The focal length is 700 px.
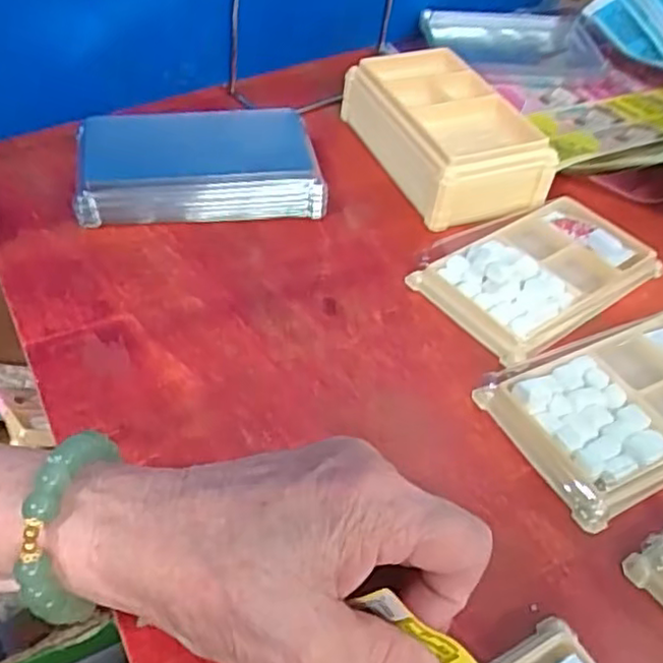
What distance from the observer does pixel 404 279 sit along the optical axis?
386 millimetres

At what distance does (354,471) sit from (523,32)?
0.519 meters

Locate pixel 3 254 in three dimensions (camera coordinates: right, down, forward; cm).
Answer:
(-17.4, -4.1, 37.0)

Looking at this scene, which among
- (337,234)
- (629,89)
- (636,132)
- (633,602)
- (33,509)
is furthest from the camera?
(629,89)

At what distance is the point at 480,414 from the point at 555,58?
414 millimetres

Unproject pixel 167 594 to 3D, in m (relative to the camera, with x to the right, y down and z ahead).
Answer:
(-0.045, 0.071, 0.188)

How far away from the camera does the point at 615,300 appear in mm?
393

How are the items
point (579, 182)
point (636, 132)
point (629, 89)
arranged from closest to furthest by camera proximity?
1. point (579, 182)
2. point (636, 132)
3. point (629, 89)

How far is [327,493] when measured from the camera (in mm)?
200

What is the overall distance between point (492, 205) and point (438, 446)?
18.1 centimetres

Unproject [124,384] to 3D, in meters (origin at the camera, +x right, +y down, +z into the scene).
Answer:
(-0.093, 0.024, 0.312)

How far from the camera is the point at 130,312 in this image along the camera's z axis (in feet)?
1.139

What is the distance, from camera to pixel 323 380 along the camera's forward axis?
328mm

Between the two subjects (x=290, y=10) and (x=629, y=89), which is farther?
(x=629, y=89)

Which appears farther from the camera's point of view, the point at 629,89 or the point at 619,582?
the point at 629,89

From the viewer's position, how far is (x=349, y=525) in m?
0.197

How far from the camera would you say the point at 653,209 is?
45.5cm

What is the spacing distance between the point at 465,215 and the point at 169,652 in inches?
11.61

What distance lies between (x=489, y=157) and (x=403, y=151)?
71 mm

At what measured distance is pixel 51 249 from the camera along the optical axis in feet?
1.230

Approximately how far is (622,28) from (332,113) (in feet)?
0.867

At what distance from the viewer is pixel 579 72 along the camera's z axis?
1.880 feet

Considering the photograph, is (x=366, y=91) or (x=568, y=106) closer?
(x=366, y=91)
